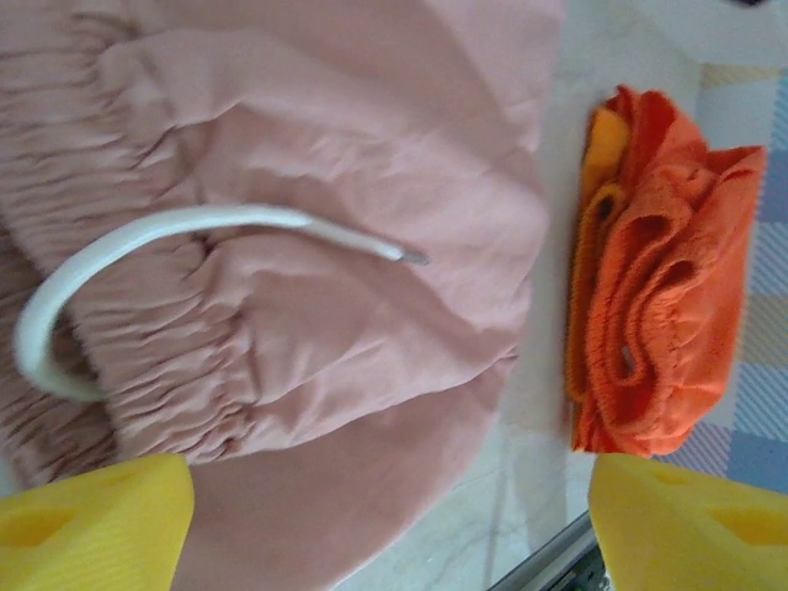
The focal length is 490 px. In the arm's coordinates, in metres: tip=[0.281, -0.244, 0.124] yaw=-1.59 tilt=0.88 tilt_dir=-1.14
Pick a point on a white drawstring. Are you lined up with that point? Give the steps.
White drawstring: at (42, 302)
Going straight down, the gripper lands at: (224, 407)
Error right in the picture ≈ -0.035 m
Error up in the picture ≈ 0.031 m
Picture right, in the arm's axes = (cos(yaw), sin(yaw)) = (cos(-1.59), sin(-1.59)) = (-0.019, -1.000)
Picture up, in the arm's axes = (-sin(yaw), cos(yaw)) = (1.000, -0.019)
Move = error right * picture right + error up * picture up = -0.035 * (-0.019, -1.000) + 0.031 * (1.000, -0.019) = (0.032, 0.034) m
New position = tip + move = (0.281, -0.244) + (0.032, 0.034) = (0.313, -0.210) m
Distance to move = sqrt(0.032^2 + 0.034^2) = 0.047 m
Lined up (within 0.02 m)? 0.047 >= 0.02, so no
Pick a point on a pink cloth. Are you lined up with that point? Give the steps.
Pink cloth: at (206, 107)
Going straight down, the gripper lands at: (224, 407)
Error right in the picture ≈ 0.005 m, ignoring height (the point only appears left of the landing spot because of the viewpoint)
Error up in the picture ≈ 0.085 m
Picture right, in the arm's axes = (cos(yaw), sin(yaw)) = (cos(-1.59), sin(-1.59)) = (-0.019, -1.000)
Picture up, in the arm's axes = (-sin(yaw), cos(yaw)) = (1.000, -0.019)
Move = error right * picture right + error up * picture up = 0.005 * (-0.019, -1.000) + 0.085 * (1.000, -0.019) = (0.085, -0.007) m
New position = tip + move = (0.281, -0.244) + (0.085, -0.007) = (0.366, -0.251) m
Distance to move = sqrt(0.085^2 + (-0.007)^2) = 0.085 m
Lined up (within 0.02 m)? 0.085 >= 0.02, so no
